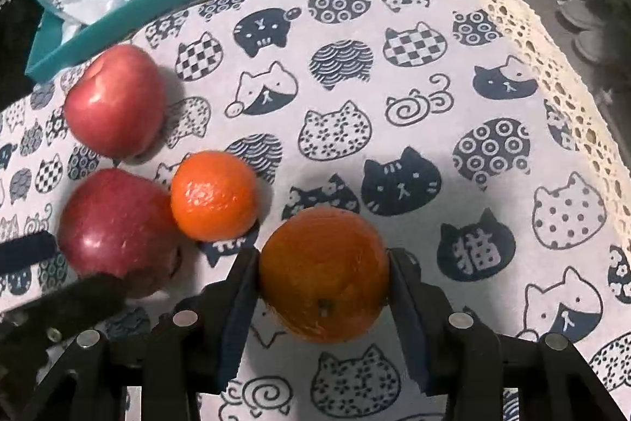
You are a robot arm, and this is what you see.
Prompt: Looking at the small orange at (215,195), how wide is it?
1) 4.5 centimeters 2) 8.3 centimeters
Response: 1

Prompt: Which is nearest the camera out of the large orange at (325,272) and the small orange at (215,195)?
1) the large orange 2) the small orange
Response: 1

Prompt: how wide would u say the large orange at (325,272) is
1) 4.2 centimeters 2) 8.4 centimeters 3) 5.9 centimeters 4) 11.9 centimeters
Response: 1

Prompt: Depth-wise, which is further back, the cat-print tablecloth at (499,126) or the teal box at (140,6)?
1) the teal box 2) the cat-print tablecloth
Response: 1

